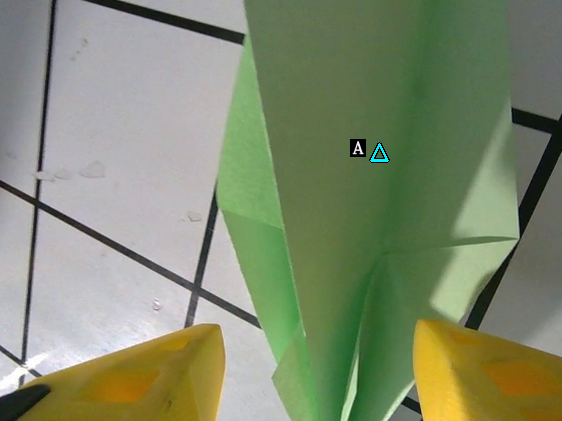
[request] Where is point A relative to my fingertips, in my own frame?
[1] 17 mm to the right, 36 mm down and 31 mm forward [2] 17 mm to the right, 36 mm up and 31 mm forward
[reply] [2] 17 mm to the right, 36 mm up and 31 mm forward
